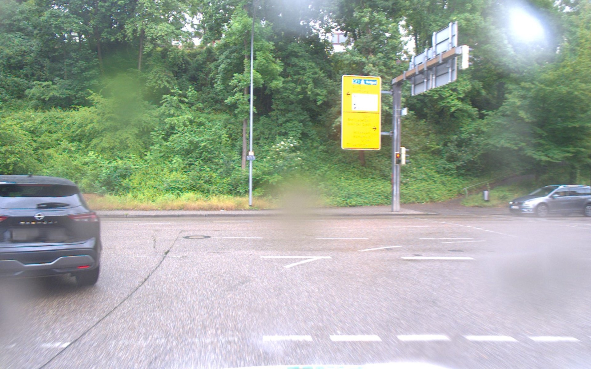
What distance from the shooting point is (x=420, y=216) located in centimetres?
2338

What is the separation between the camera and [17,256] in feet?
19.8

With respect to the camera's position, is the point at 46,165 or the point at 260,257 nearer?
the point at 260,257

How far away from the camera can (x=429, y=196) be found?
30393 mm

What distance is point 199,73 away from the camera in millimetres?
40667

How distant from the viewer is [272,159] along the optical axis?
2949 cm

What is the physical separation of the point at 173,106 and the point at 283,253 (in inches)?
935

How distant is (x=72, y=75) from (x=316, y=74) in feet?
64.9

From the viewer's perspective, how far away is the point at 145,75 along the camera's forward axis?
35800 mm

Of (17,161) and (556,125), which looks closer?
(17,161)

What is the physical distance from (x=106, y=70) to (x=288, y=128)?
16.8 metres

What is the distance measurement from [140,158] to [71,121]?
16.9 ft

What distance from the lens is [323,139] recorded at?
1337 inches

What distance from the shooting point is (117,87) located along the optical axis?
35.3m

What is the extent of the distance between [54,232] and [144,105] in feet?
89.9

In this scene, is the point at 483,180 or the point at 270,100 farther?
the point at 270,100

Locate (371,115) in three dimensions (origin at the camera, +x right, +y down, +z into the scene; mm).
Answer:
(3576, -3150, 25010)

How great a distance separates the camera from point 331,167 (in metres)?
32.0

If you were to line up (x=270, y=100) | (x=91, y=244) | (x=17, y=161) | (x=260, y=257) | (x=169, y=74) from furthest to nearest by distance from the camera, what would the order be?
(x=270, y=100) > (x=169, y=74) > (x=17, y=161) > (x=260, y=257) > (x=91, y=244)

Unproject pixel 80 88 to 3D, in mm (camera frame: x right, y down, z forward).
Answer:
(-15618, -6313, 35258)

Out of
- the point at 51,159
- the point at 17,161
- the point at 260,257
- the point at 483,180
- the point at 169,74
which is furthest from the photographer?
the point at 169,74

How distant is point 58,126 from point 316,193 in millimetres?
16857

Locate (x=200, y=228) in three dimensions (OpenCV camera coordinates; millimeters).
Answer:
(-3269, 1455, 16319)
